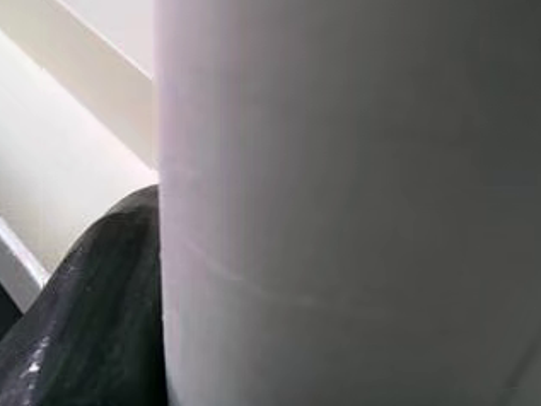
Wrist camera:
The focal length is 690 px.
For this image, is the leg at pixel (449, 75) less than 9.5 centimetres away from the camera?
Yep

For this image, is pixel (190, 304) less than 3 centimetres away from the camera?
Nope

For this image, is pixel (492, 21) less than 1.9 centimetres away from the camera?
Nope

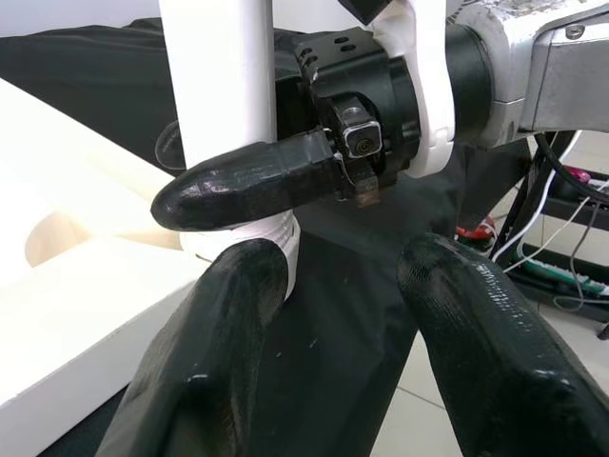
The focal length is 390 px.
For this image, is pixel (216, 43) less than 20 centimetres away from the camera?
Yep

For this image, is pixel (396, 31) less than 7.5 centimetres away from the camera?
Nope

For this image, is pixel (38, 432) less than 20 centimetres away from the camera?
Yep

